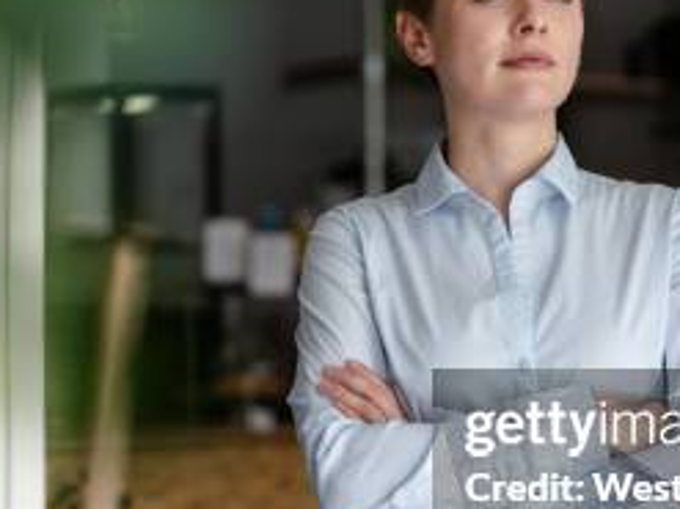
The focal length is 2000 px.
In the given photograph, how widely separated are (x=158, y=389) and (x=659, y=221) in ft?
2.53

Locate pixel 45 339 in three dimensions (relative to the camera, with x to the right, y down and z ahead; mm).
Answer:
(-66, 19, 447)

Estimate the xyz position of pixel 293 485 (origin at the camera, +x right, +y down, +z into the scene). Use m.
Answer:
(-0.06, 0.28, 2.45)

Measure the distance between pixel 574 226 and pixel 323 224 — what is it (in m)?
0.32

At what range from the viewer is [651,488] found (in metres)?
2.63

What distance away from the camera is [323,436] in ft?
8.07

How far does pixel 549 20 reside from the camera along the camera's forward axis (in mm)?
2493

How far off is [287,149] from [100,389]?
7.02 feet

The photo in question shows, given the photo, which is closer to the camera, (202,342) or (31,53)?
(31,53)

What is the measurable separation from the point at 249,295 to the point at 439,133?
359mm

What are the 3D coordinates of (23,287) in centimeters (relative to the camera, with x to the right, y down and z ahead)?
(-7, 1, 44)

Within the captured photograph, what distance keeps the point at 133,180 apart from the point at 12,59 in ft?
6.76

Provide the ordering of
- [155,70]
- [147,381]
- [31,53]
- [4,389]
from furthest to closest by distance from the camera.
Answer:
[147,381]
[155,70]
[4,389]
[31,53]

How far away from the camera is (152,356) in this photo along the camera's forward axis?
2272mm

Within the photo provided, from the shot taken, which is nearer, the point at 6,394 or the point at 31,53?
the point at 31,53

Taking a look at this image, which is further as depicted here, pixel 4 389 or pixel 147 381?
pixel 147 381

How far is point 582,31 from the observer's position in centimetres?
261

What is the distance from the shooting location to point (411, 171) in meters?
2.63

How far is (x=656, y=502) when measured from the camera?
2657mm

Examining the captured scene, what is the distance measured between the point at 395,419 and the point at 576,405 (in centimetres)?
25

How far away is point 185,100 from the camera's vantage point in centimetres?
128

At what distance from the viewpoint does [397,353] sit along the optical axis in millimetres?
2483

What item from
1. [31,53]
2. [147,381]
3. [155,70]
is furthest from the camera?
[147,381]
